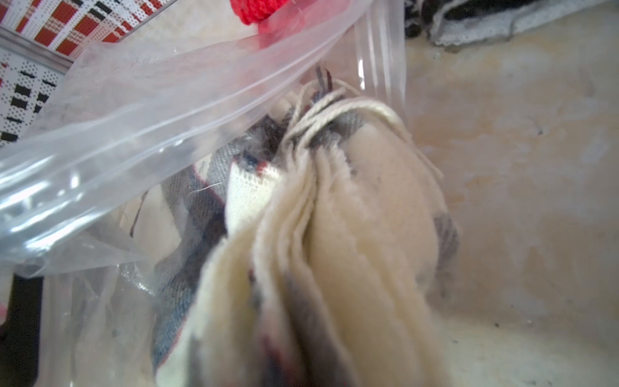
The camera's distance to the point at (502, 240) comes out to 12 cm.
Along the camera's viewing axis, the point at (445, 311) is 13 cm out.
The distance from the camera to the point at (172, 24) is 40 cm.
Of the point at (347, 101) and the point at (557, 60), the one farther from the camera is the point at (557, 60).
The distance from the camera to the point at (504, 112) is 13 cm.
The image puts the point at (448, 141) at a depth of 14 cm.
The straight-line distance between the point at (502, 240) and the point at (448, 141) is 6 cm.
